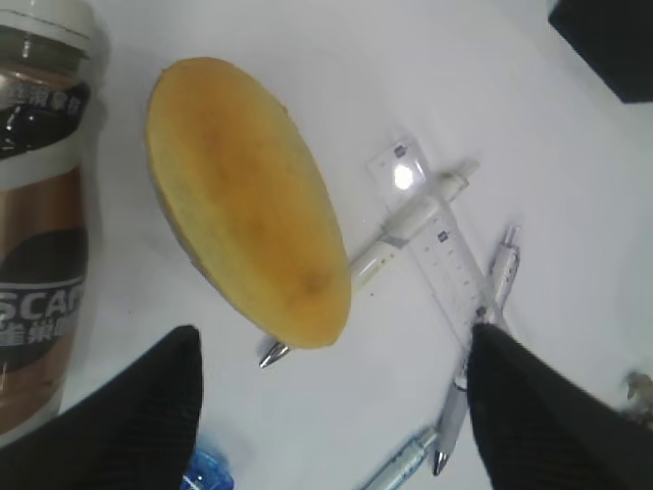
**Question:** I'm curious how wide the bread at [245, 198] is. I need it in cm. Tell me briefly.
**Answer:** I'd estimate 5.7 centimetres.

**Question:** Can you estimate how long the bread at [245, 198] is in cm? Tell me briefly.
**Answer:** My estimate is 11.5 centimetres.

